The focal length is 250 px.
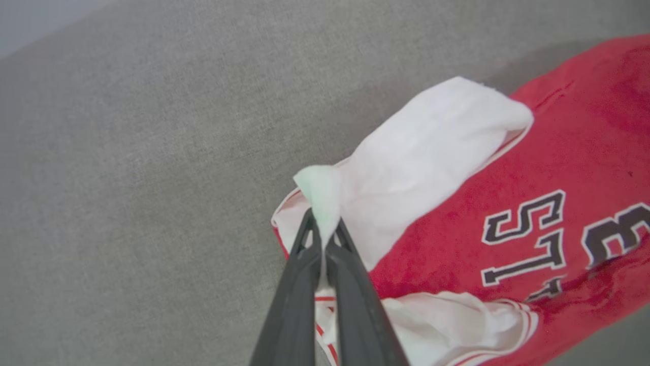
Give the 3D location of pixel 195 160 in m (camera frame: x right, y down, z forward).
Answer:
(-0.104, -0.010, 0.202)

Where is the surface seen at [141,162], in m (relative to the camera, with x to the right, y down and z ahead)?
(-0.149, -0.008, 0.203)

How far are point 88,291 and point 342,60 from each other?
28.5cm

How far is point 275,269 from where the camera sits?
191 mm

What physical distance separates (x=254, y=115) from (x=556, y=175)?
25.8cm

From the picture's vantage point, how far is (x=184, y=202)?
198 mm

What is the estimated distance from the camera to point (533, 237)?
195 millimetres

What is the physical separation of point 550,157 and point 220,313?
0.30m

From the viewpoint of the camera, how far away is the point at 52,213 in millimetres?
201

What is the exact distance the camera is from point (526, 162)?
0.660ft

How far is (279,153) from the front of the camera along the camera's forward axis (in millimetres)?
203

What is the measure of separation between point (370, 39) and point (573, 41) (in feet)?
0.66

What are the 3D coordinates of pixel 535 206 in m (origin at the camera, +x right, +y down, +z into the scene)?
(0.175, 0.028, 0.198)

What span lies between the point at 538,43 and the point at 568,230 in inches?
6.76

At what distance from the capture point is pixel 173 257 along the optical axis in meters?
0.19

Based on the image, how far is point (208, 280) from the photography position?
0.625 ft

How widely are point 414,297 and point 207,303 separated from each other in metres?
0.16

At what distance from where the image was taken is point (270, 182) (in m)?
0.20
